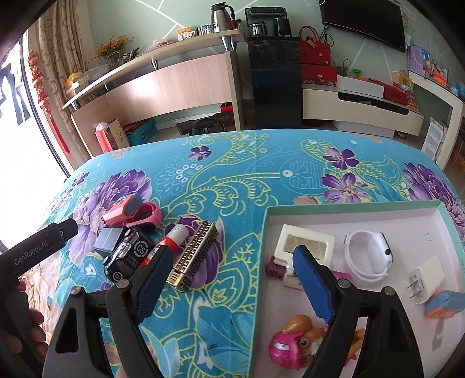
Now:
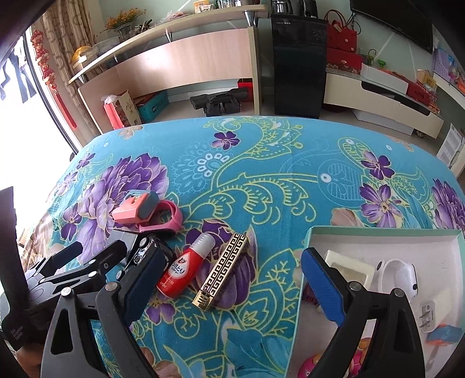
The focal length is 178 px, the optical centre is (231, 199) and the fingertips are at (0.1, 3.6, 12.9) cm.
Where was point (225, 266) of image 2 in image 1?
[194, 247]
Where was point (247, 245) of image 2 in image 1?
[214, 231]
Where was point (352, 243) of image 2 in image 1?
[314, 223]
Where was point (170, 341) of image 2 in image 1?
[147, 322]
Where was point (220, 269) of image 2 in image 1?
[190, 249]
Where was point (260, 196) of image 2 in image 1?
[228, 193]
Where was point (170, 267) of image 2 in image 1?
[149, 253]
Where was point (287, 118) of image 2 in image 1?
[255, 130]
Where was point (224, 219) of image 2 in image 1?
[197, 214]
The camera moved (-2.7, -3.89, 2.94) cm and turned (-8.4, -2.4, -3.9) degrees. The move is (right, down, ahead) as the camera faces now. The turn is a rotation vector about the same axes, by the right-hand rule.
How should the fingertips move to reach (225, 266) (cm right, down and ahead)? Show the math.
Same point in image 1: (194, 247)
Lens distortion: small
With the camera's turn undone = (194, 247) rotated by (8.4, 2.4, 3.9) degrees = (200, 217)
Shift in y = 217 - 266 = -49 px
Pixels from centre = 217 - 199 = 18 px
Depth = (focal length * move down - pixels from centre * move ahead) / shift = (178 * (-3.89) - 18 * 2.94) / (-49) = (-692.42 - 52.92) / (-49) = -745.34 / (-49) = 15.2 cm
Right of the camera: about -0.6 cm
Down from the camera: about 6.0 cm
From the fingertips = (right, down, depth) - fingertips = (-0.6, 6.0, 15.2) - (0.1, 3.6, 12.9) = (-0.7, 2.4, 2.3) cm
Is that point where the fingertips would close? no
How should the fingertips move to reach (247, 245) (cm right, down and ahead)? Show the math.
Same point in image 1: (214, 231)
Lens distortion: small
With the camera's turn undone = (214, 231) rotated by (8.4, 2.4, 3.9) degrees = (220, 204)
Shift in y = 204 - 245 = -41 px
Pixels from centre = 204 - 199 = 5 px
Depth = (focal length * move down - pixels from centre * move ahead) / shift = (178 * (-3.89) - 5 * 2.94) / (-41) = (-692.42 - 14.7) / (-41) = -707.12 / (-41) = 17.2 cm
Right of the camera = (x - centre x) * depth / focal length = (247 - 231) * 17.2 / 178 = 1.5 cm
Down from the camera = (y - centre y) * depth / focal length = (245 - 199) * 17.2 / 178 = 4.4 cm
From the fingertips = (right, down, depth) - fingertips = (1.5, 4.4, 17.2) - (0.1, 3.6, 12.9) = (1.4, 0.8, 4.3) cm
Is that point where the fingertips would close? no
